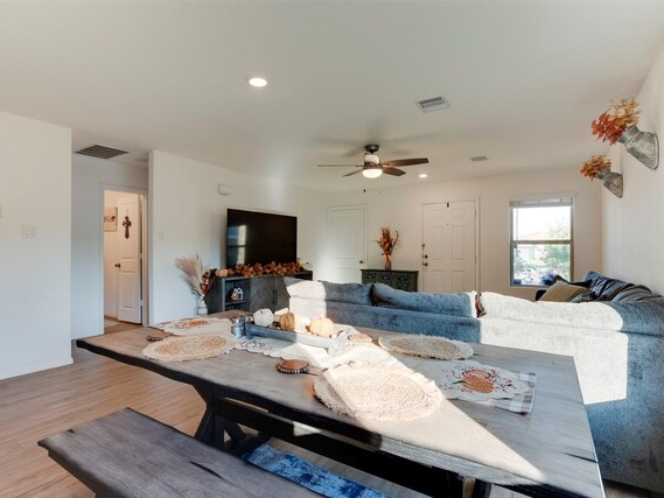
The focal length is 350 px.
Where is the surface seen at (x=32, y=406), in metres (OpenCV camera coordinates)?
(-2.25, 1.18, 2.55)

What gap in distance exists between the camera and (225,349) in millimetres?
1487

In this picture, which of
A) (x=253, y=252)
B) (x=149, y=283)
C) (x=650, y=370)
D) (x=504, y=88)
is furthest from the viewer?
(x=253, y=252)

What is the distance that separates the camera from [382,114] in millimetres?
3175

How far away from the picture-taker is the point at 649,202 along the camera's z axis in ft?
8.16

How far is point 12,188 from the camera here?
10.2ft

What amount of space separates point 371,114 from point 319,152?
129cm

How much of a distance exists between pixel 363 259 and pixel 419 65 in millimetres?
4937

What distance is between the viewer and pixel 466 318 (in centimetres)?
215

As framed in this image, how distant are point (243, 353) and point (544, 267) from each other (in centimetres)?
544

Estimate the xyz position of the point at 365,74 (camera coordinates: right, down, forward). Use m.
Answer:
(0.23, -1.22, 2.44)

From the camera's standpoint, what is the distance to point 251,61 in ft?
7.42

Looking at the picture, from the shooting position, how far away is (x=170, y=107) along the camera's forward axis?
2996 mm

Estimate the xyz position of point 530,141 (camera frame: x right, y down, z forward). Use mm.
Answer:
(2229, -1211, 4016)

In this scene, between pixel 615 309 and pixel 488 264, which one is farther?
pixel 488 264

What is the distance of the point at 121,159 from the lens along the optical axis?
4669mm

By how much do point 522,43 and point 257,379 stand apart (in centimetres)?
235

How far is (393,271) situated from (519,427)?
5.60 metres

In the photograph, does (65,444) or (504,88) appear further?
(504,88)

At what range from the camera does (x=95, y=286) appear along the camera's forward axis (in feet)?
15.1

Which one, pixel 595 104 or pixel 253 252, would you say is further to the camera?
pixel 253 252

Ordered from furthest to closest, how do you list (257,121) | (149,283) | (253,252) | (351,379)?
(253,252), (149,283), (257,121), (351,379)

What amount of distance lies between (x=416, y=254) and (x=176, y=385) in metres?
4.69
